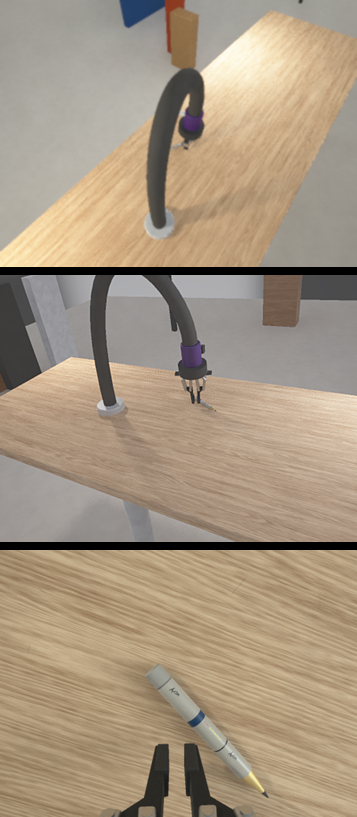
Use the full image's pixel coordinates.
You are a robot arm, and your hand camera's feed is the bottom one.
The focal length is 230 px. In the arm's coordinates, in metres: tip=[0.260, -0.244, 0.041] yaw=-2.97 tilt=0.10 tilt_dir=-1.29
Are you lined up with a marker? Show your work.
Marker: pixel (202, 726)
Going straight down, the gripper lands at: (176, 742)
Offset right in the picture ≈ 0.017 m
Offset up in the picture ≈ 0.017 m
Picture right, in the arm's axes = (cos(yaw), sin(yaw)) = (cos(-2.97), sin(-2.97)) = (-0.985, -0.171)
Picture up, in the arm's axes = (-sin(yaw), cos(yaw)) = (0.171, -0.985)
Move = offset right × picture right + offset up × picture up = 0.017 × (-0.985, -0.171) + 0.017 × (0.171, -0.985) = (-0.014, -0.020) m
New position = tip + move = (0.260, -0.244) + (-0.014, -0.020) = (0.246, -0.264) m
Distance to move = √((-0.014)² + (-0.020)²) = 0.024 m
Lined up (within 0.02 m)? 0.024 ≥ 0.02, so no
